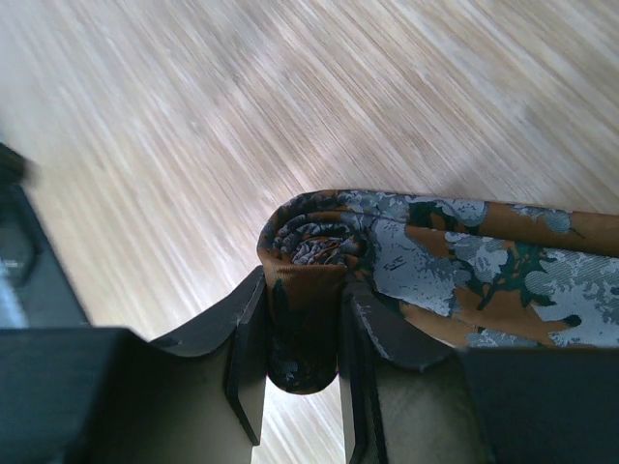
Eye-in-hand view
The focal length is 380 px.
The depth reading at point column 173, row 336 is 8.0cm.
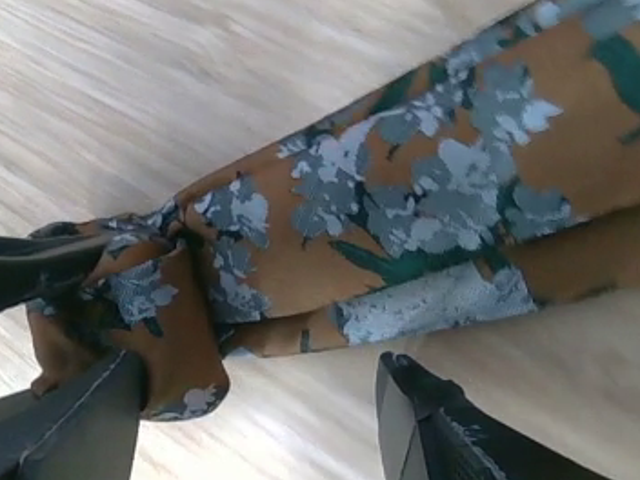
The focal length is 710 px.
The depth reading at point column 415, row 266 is 13.1cm.
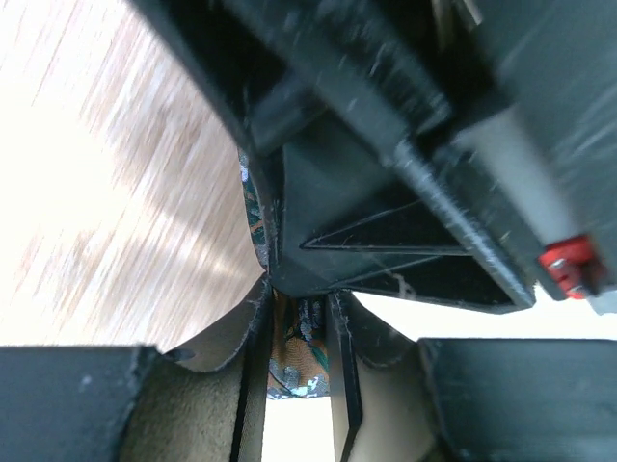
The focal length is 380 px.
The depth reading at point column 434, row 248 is 7.5cm.
